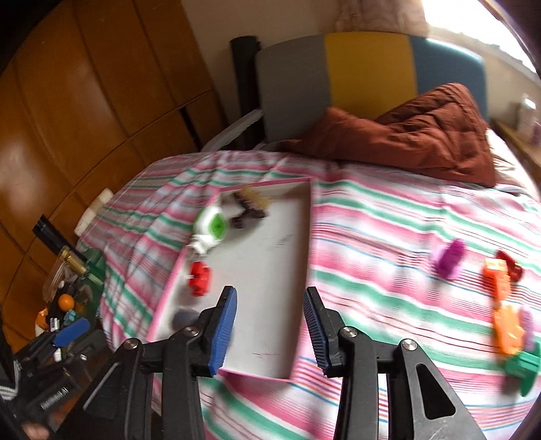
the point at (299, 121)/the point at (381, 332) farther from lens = point at (299, 121)
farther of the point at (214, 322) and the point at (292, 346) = point at (292, 346)
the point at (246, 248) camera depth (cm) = 30.6
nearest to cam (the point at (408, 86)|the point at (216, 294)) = point at (216, 294)
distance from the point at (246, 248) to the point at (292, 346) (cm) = 15.7
